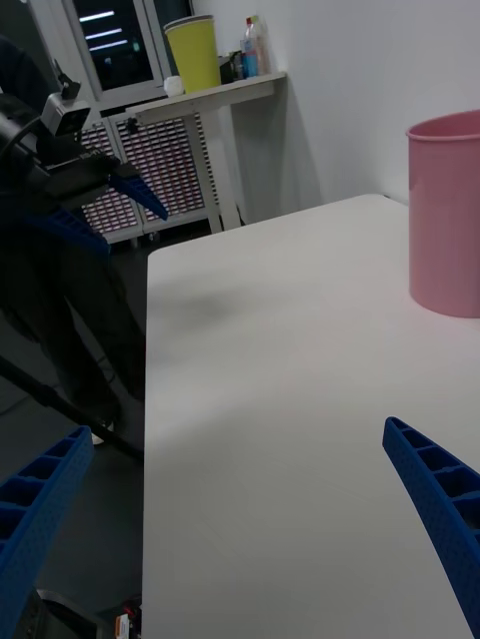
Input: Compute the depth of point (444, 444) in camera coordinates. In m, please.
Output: roughly 0.352 meters
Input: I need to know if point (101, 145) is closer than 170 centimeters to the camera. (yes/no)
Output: no
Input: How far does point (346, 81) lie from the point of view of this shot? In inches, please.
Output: roughly 40.2 inches
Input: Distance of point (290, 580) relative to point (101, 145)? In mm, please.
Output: roughly 3612 millimeters
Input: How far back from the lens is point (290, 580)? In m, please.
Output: roughly 0.284 meters
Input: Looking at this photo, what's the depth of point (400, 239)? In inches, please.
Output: roughly 29.1 inches
